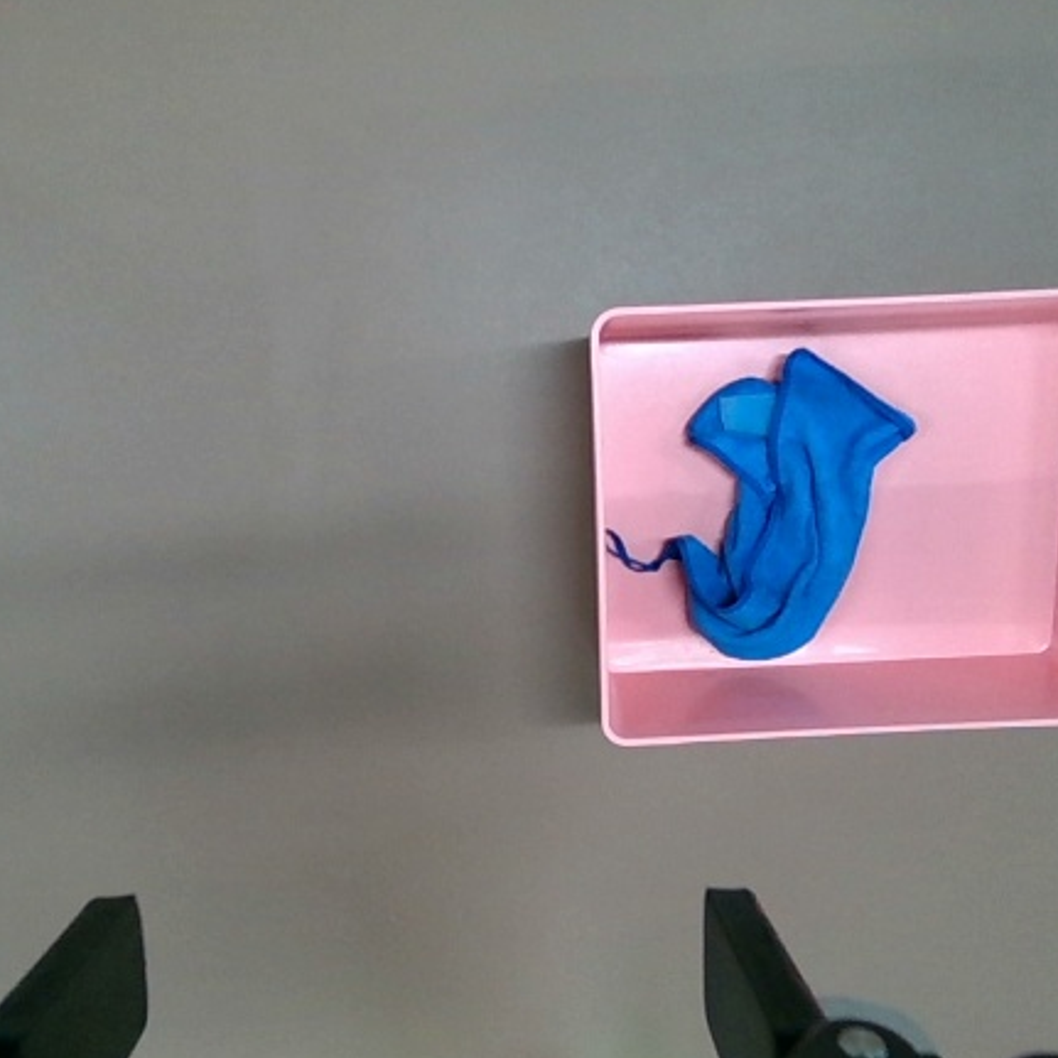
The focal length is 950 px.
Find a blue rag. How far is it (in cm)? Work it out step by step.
Location: (789, 524)
Edge pixels: (691, 612), (856, 383)
Size in pixels = sqrt((856 - 691)^2 + (612 - 383)^2) = 282 px
True size: about 17.3 cm
Distance = focal length * true size / size in pixels = 950 * 17.3 / 282 = 58.3 cm
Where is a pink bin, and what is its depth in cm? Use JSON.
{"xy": [995, 514], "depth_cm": 61.0}
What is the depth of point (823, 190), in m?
0.573
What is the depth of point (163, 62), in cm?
56.2
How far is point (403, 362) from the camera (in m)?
0.596
